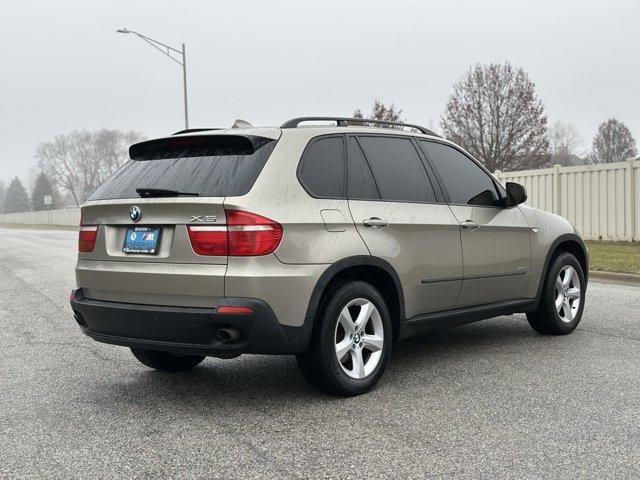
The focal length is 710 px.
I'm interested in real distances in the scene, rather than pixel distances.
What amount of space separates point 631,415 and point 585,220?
1617 cm

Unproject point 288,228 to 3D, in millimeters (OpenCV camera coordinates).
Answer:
(-183, -67, 4109)

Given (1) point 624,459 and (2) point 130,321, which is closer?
(1) point 624,459

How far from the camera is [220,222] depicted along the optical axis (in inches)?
159

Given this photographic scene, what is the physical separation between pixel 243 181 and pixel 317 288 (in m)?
0.77

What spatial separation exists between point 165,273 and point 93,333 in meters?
0.83

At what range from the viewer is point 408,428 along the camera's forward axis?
3869mm

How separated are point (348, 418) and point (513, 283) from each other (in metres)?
2.42

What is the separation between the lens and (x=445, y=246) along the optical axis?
5.19 meters

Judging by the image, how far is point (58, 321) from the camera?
7.96m

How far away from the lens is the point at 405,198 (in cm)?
502

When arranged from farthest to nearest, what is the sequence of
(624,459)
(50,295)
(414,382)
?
(50,295)
(414,382)
(624,459)

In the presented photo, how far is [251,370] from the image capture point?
17.5ft

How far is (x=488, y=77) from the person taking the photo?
3712 centimetres

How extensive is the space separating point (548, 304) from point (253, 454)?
3706 mm

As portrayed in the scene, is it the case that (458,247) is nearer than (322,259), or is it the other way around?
(322,259)

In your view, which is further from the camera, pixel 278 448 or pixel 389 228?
pixel 389 228

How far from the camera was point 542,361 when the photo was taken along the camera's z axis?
5445 millimetres

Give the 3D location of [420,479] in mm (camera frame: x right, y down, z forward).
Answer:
(447, 1065, 3148)

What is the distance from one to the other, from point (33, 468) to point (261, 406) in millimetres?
1413

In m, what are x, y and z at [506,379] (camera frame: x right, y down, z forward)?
(1.29, 0.97, 4.91)

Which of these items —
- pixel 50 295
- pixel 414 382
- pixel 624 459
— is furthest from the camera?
pixel 50 295

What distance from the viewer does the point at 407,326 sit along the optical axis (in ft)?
16.0
